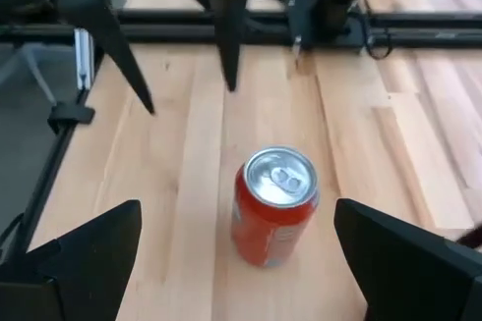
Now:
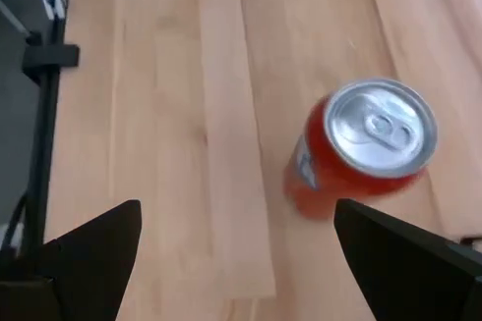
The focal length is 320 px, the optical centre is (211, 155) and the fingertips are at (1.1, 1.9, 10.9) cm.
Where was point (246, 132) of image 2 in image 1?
[209, 190]
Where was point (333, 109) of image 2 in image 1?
[251, 165]
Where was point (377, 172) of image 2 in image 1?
[277, 205]
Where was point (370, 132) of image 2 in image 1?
[274, 180]
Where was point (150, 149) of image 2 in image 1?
[131, 192]
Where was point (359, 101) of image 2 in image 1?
[268, 160]
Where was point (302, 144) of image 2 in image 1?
[235, 193]
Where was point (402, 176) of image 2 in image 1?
[295, 207]
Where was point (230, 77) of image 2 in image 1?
[205, 148]
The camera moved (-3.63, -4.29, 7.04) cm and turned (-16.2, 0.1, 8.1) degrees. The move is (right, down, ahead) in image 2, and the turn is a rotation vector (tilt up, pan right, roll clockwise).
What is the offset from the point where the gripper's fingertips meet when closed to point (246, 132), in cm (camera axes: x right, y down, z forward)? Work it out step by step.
Match in image 1: (209, 190)
Lens distortion: small
With the camera's turn undone = (209, 190) rotated by (16.2, -0.1, -8.1) degrees = (207, 99)
Disparity in x = 207 - 246 = -39 px
Pixels from centre = 207 - 211 = -4 px
Depth = (focal length * move right - pixels from centre * move ahead) / disparity = (320 * (-3.63) - (-4) * 7.04) / (-39) = (-1161.6 - (-28.16)) / (-39) = -1133.44 / (-39) = 29.1 cm
Right of the camera = (x - centre x) * depth / focal length = (246 - 211) * 29.1 / 320 = 3.2 cm
Down from the camera = (y - centre y) * depth / focal length = (132 - 155) * 29.1 / 320 = -2.1 cm
Offset = (right, down, depth) - fingertips = (3.2, -2.1, 29.1) - (1.1, 1.9, 10.9) = (2.1, -4.0, 18.2) cm
Between the fingers? no
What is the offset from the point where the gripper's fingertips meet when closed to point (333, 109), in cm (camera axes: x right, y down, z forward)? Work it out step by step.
Match in image 1: (251, 165)
Lens distortion: small
With the camera's turn undone = (251, 165) rotated by (16.2, -0.1, -8.1) degrees = (246, 67)
Disparity in x = 246 - 333 = -87 px
Pixels from centre = 246 - 211 = 35 px
Depth = (focal length * move right - pixels from centre * move ahead) / disparity = (320 * (-3.63) - 35 * 7.04) / (-87) = (-1161.6 - 246.4) / (-87) = -1408 / (-87) = 16.2 cm
Right of the camera = (x - centre x) * depth / focal length = (333 - 211) * 16.2 / 320 = 6.2 cm
Down from the camera = (y - centre y) * depth / focal length = (109 - 155) * 16.2 / 320 = -2.3 cm
Offset = (right, down, depth) - fingertips = (6.2, -2.3, 16.2) - (1.1, 1.9, 10.9) = (5.1, -4.2, 5.3) cm
Between the fingers? no
